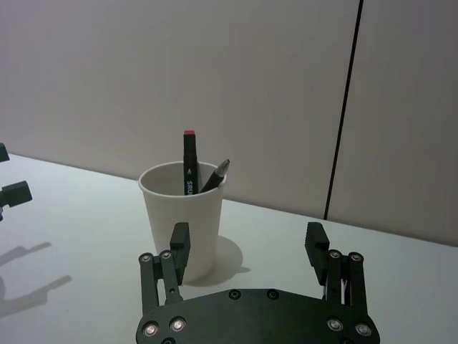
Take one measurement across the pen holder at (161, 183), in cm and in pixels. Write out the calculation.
Physical span ≈ 7.1 cm
Edge pixels: (149, 217), (218, 226)
Apparent span = √((218 − 149)² + (226 − 217)²) = 70 px
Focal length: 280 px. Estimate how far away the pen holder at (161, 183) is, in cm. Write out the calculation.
Depth = focal length × physical span ÷ apparent span = 280 × 7.1 ÷ 70 = 28.4 cm
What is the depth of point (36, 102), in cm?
56.6
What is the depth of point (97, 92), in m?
0.501
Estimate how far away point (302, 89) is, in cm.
37.2
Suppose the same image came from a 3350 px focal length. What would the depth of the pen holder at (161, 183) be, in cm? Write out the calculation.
Depth = focal length × physical span ÷ apparent span = 3350 × 7.1 ÷ 70 = 339.8 cm
